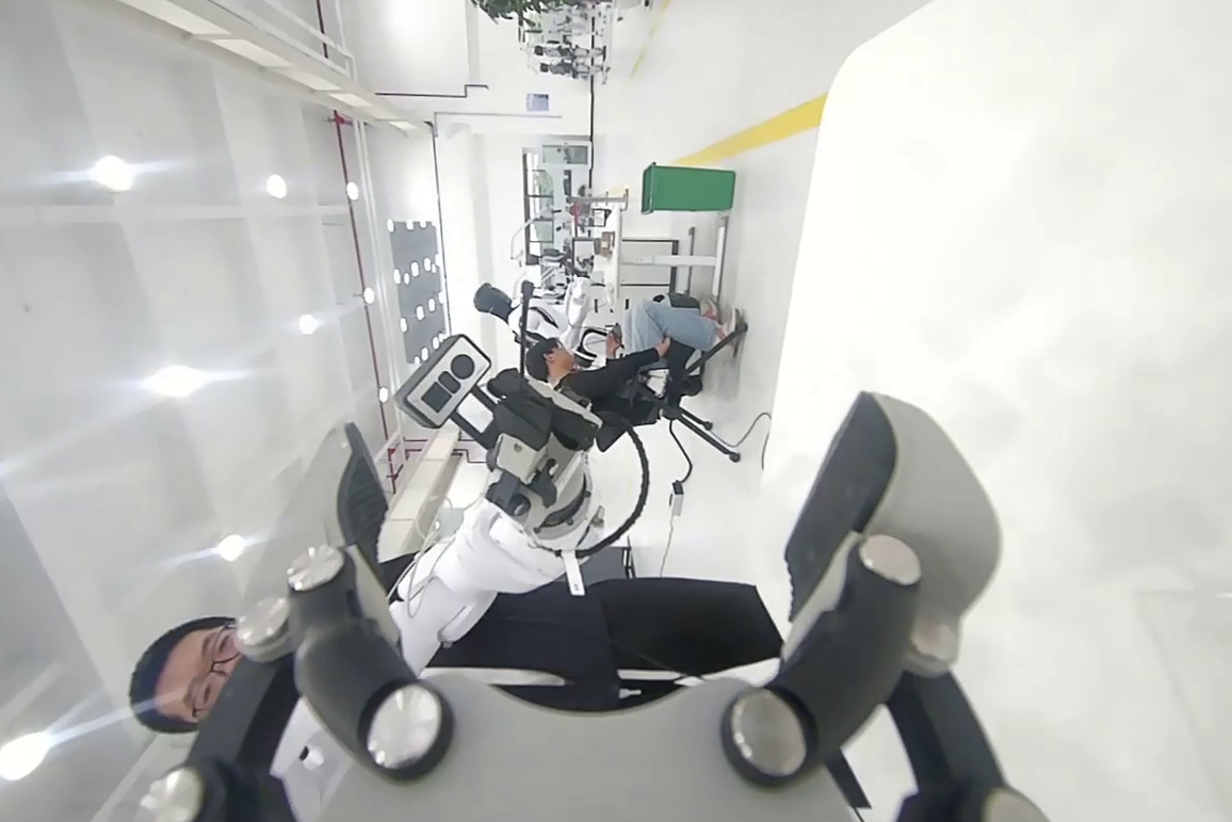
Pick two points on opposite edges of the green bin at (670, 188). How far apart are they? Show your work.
True span ~ 47.5 cm
Opposite edges: (643, 188), (733, 188)
Span in the image = 733 - 643 = 90 px
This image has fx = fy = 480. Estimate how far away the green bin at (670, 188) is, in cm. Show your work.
Distance = focal length * true span / span in the image = 480 * 47.5 / 90 = 253.3 cm
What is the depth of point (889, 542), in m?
0.07
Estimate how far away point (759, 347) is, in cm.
221.6
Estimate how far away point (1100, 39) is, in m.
0.22
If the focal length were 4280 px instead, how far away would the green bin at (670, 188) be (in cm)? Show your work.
Distance = focal length * true span / span in the image = 4280 * 47.5 / 90 = 2258.9 cm
